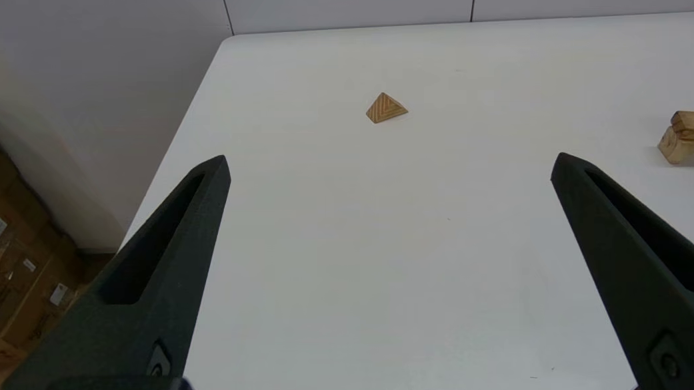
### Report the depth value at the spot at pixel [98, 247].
About 1.275 metres.

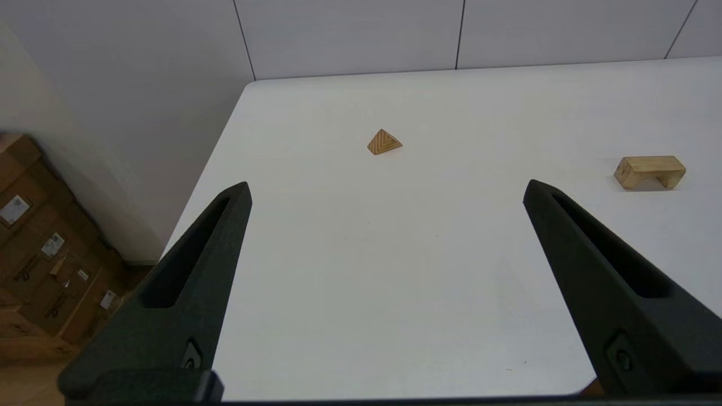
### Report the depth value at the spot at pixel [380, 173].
About 0.492 metres.

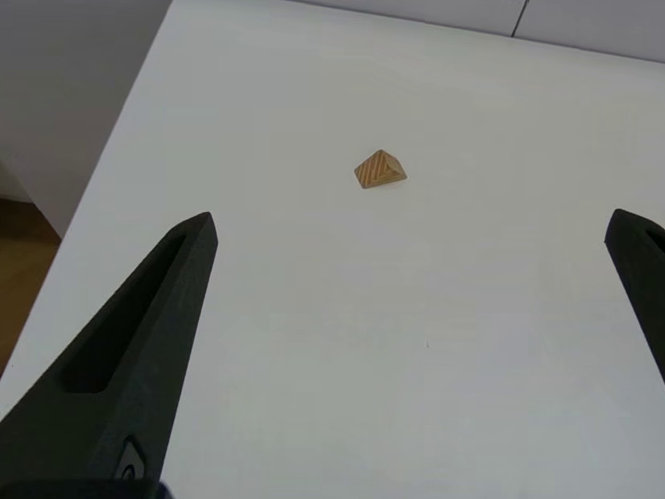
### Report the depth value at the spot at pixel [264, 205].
About 0.482 metres.

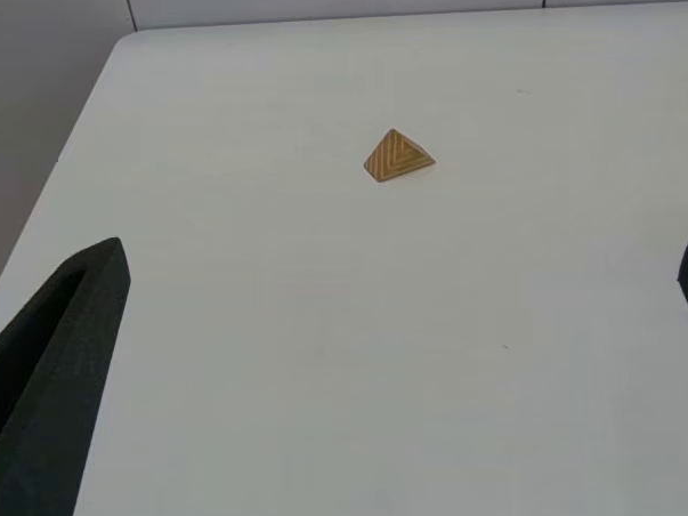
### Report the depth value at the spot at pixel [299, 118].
About 0.591 metres.

